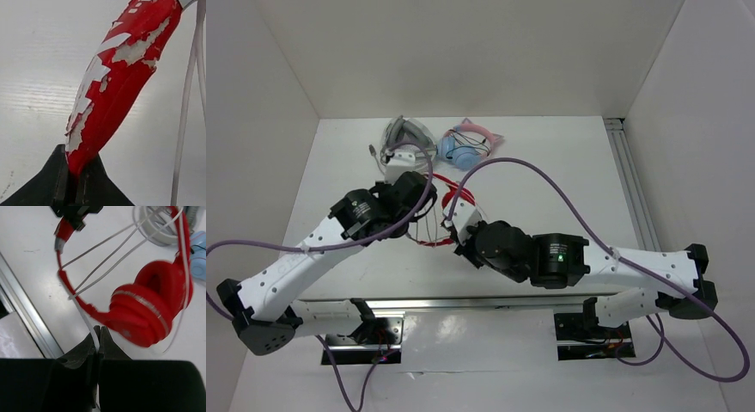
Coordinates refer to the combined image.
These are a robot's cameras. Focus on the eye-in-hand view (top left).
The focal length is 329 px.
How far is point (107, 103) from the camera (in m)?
0.105
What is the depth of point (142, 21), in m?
0.101
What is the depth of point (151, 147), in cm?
39.3
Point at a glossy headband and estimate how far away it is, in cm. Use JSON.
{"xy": [120, 76], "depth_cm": 10.3}
